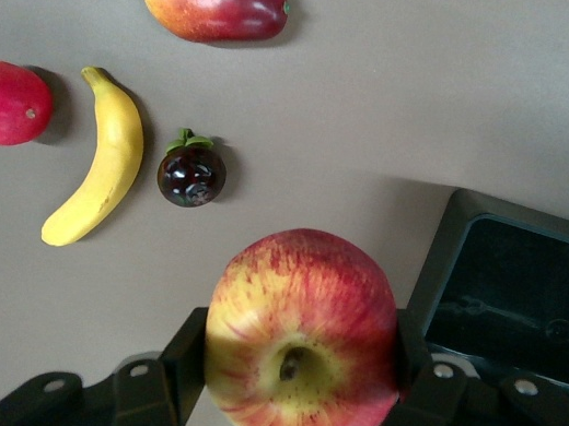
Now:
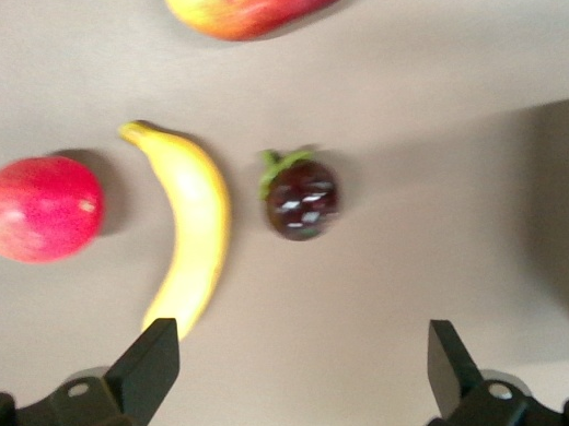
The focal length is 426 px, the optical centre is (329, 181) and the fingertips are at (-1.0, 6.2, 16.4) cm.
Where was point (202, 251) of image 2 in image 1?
[103, 184]
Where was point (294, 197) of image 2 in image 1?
[182, 169]
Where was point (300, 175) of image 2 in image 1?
[192, 154]
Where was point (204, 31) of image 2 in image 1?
[160, 23]
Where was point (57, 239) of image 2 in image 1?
out of view
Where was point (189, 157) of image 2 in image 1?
[122, 110]
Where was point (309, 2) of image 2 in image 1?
[244, 32]
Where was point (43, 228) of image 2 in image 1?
out of view
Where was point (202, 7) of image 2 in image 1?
[161, 6]
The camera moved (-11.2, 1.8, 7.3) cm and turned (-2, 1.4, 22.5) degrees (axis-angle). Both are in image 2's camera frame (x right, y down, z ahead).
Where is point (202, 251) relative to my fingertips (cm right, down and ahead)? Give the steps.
Match in image 1: (103, 184)
Lens distortion: small
Corrected for the turn = (103, 184) rotated by (2, -1.4, -22.5) degrees = (106, 259)
Shift in x = 106 - 202 = -96 px
Pixels from centre = 106 - 329 = -223 px
Depth = (focal length × move right - pixels from centre × move ahead) / shift = (426 × (-11.2) - (-223) × 7.3) / (-96) = (-4771.2 - (-1627.9)) / (-96) = -3143.3 / (-96) = 32.7 cm
Right of the camera = (x - centre x) × depth / focal length = (202 - 329) × 32.7 / 426 = -9.7 cm
Down from the camera = (y - centre y) × depth / focal length = (251 - 181) × 32.7 / 426 = 5.4 cm
From the fingertips = (right, down, depth) - fingertips = (-9.7, 5.4, 32.7) - (-1.0, 6.2, 16.4) = (-8.7, -0.8, 16.3) cm
If I closed now, would that point be between the fingertips? no
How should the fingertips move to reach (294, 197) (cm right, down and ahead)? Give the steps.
Match in image 1: (182, 169)
Lens distortion: small
Corrected for the turn = (182, 169) rotated by (2, -1.4, -22.5) degrees = (174, 214)
Shift in x = 174 - 294 = -120 px
Pixels from centre = 174 - 329 = -155 px
Depth = (focal length × move right - pixels from centre × move ahead) / shift = (426 × (-11.2) - (-155) × 7.3) / (-120) = (-4771.2 - (-1131.5)) / (-120) = -3639.7 / (-120) = 30.3 cm
Right of the camera = (x - centre x) × depth / focal length = (294 - 329) × 30.3 / 426 = -2.5 cm
Down from the camera = (y - centre y) × depth / focal length = (197 - 181) × 30.3 / 426 = 1.1 cm
From the fingertips = (right, down, depth) - fingertips = (-2.5, 1.1, 30.3) - (-1.0, 6.2, 16.4) = (-1.5, -5.1, 13.9) cm
If I closed now, would that point be between the fingertips? no
